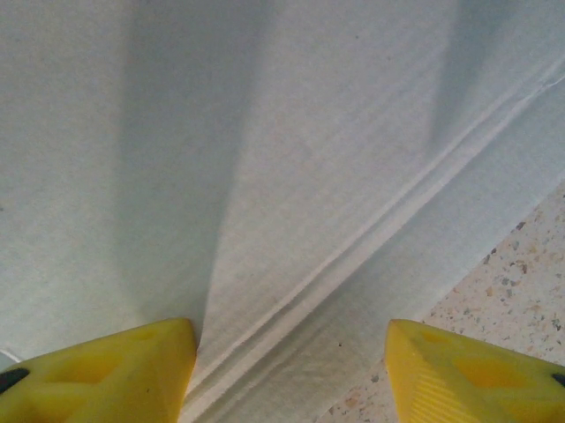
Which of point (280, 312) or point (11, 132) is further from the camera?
point (280, 312)

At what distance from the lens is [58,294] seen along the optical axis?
8.5 cm

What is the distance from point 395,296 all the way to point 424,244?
0.73 inches

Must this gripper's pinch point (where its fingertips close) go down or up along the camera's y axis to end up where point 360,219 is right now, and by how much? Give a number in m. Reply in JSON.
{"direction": "up", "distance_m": 0.032}

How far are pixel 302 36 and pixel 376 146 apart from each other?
0.036 meters

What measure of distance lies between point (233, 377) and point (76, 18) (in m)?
0.100

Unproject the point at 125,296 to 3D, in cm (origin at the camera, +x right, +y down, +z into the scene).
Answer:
(-4.1, 2.2, 8.9)

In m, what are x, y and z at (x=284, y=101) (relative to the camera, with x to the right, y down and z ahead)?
(0.001, -0.029, 0.091)

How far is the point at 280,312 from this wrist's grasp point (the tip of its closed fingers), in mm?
8

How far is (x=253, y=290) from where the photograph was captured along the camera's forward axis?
9.6cm

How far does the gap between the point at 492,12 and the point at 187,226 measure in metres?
0.108

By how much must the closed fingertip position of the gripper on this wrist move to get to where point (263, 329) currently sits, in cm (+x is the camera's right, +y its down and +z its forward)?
(-0.7, 0.0, 0.5)

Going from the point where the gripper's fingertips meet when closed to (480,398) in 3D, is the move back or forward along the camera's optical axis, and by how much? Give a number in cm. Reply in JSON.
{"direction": "back", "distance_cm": 3.8}

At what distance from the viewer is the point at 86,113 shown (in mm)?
81

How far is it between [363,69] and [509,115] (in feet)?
0.170

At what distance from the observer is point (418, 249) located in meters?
0.106

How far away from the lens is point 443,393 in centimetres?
6.1

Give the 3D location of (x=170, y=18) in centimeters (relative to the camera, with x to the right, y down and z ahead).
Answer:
(-2.7, -4.7, 8.3)

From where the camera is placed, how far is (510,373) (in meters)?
0.065

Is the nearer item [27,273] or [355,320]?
[27,273]

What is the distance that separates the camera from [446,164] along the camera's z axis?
0.105 metres

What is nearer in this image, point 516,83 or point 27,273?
point 27,273

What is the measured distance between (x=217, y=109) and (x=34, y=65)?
0.137 ft

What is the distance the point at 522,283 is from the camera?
0.385ft

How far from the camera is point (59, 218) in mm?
83
